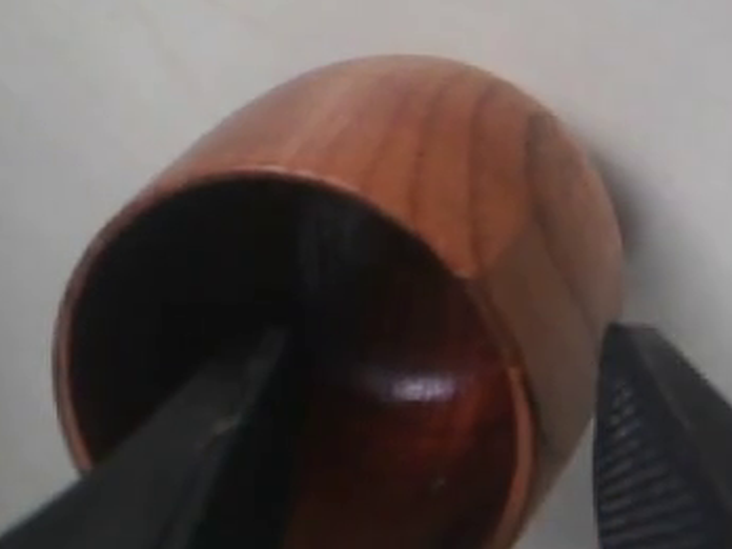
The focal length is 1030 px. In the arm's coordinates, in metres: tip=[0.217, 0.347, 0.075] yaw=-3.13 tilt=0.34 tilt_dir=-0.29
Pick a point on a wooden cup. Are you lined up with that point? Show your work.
Wooden cup: at (425, 188)
Where the gripper would land: (582, 187)
Error right in the image ≈ -0.006 m
Error up in the image ≈ 0.022 m
Image right, in the arm's axes = (cos(yaw), sin(yaw)) = (cos(-3.13), sin(-3.13)) = (-1.000, -0.012)
Image up, in the arm's axes = (-sin(yaw), cos(yaw)) = (0.012, -1.000)
Move = error right × image right + error up × image up = -0.006 × (-1.000, -0.012) + 0.022 × (0.012, -1.000) = (0.006, -0.022) m
New position = tip + move = (0.217, 0.347) + (0.006, -0.022) = (0.223, 0.325) m
Distance to move = √(0.006² + (-0.022)²) = 0.023 m
Lined up (within 0.02 m)? 0.023 ≥ 0.02, so no
